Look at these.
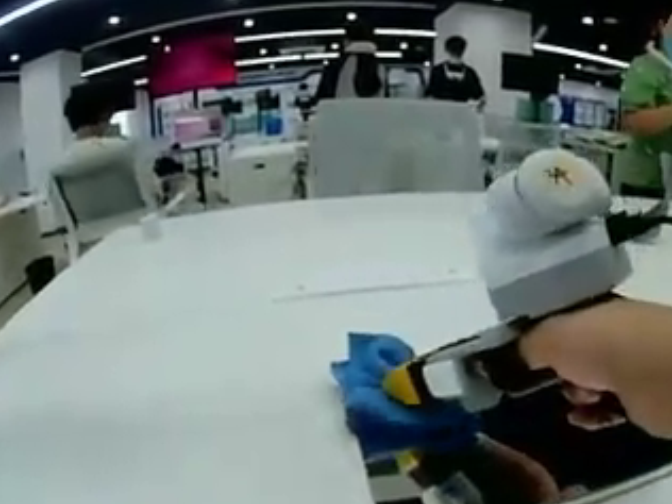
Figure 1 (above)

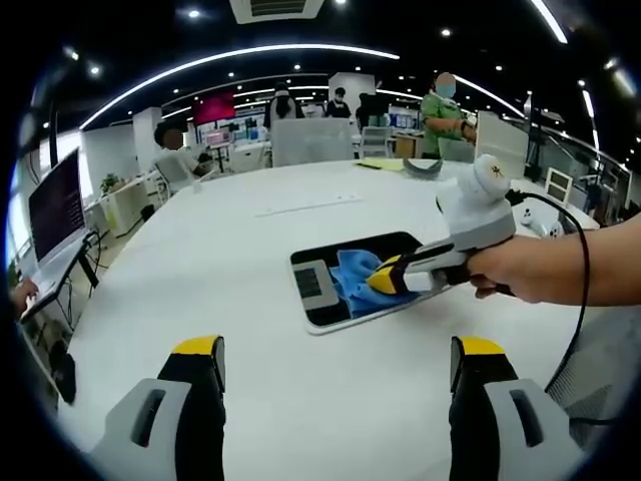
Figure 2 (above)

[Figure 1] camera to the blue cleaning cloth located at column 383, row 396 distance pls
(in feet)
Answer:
1.0
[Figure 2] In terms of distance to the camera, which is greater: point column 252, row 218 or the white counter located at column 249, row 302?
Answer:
point column 252, row 218
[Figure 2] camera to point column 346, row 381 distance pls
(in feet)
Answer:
0.6
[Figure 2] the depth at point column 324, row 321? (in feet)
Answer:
0.8
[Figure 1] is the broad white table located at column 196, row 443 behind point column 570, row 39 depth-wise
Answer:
No
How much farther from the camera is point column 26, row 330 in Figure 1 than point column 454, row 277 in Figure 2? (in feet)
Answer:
1.2
